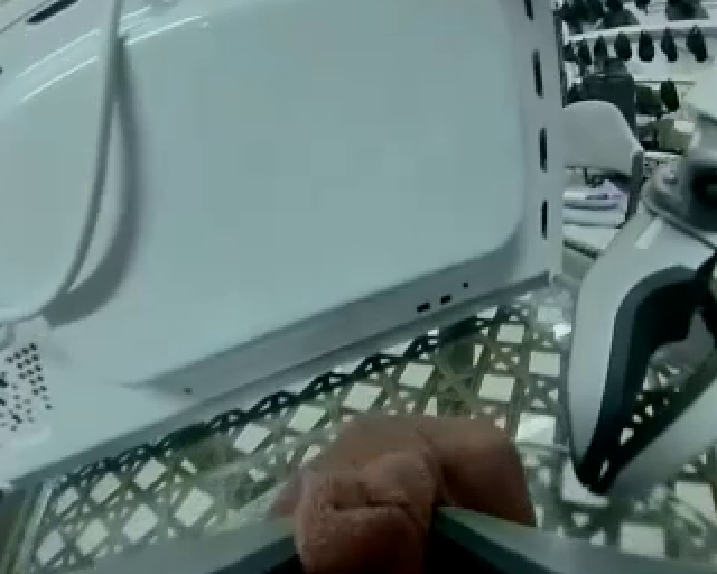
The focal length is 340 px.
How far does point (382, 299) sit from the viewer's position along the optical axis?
19.6 cm

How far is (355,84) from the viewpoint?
12.5cm

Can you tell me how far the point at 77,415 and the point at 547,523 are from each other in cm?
26.4

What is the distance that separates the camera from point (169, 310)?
0.447 ft

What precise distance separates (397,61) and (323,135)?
4.2cm

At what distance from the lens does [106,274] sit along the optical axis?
4.81 inches

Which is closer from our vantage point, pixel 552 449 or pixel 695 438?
pixel 695 438

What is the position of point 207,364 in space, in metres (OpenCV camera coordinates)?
(-0.086, 0.042, 0.182)

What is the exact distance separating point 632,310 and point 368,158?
12.2cm

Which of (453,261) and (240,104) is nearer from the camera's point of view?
(240,104)

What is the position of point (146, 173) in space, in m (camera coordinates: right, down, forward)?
(-0.077, -0.043, 0.115)

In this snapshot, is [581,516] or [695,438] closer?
[695,438]

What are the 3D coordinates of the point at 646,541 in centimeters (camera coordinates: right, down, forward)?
(12.1, 10.2, 8.8)

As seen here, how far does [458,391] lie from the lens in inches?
8.07

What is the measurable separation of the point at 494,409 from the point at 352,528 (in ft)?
0.47

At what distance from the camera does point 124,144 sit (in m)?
0.11

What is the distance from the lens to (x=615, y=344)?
0.11 m

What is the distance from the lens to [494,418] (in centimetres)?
17.7

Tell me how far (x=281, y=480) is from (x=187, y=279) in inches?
5.02

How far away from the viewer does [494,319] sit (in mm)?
259

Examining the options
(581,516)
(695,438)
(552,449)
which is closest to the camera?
(695,438)

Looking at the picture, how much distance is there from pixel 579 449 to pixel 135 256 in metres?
0.19

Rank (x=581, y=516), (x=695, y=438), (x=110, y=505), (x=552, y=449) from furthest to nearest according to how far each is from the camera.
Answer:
1. (x=110, y=505)
2. (x=552, y=449)
3. (x=581, y=516)
4. (x=695, y=438)
